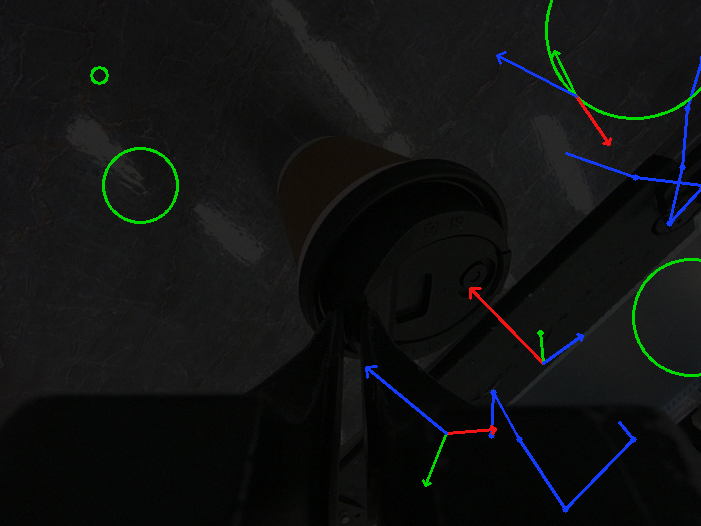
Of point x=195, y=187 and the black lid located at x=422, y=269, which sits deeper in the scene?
Point x=195, y=187.

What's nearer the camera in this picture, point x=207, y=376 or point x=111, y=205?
Point x=111, y=205.

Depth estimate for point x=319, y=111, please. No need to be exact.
Roughly 9 inches.

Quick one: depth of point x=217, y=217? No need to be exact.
Roughly 9 inches.

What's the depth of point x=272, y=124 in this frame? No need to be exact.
Roughly 9 inches.

